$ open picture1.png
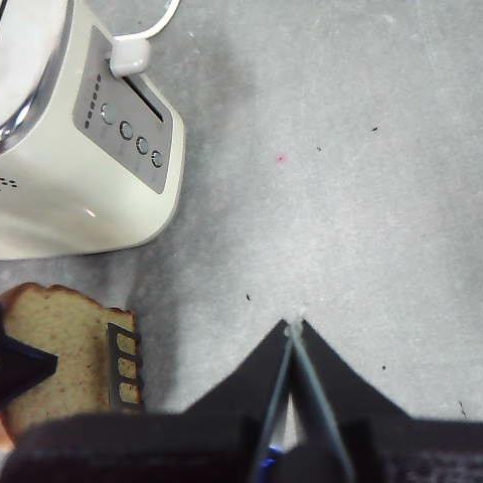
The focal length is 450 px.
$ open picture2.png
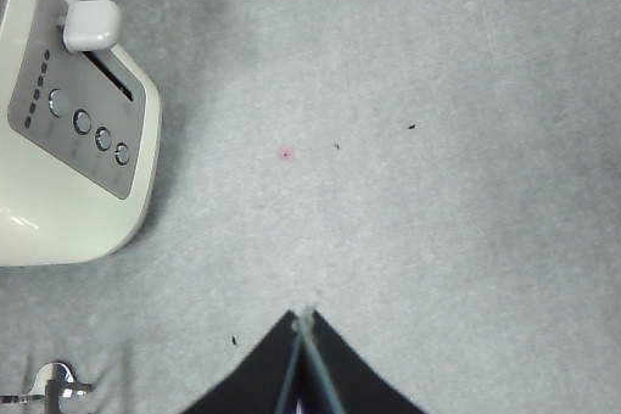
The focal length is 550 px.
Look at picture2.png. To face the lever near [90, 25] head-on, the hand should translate 11.0 cm left and 6.1 cm up.
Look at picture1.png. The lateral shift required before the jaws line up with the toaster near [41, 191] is 17.0 cm left.
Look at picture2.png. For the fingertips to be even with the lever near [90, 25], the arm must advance 17.7 cm.
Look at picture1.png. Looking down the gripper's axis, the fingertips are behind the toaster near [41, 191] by 17.7 cm.
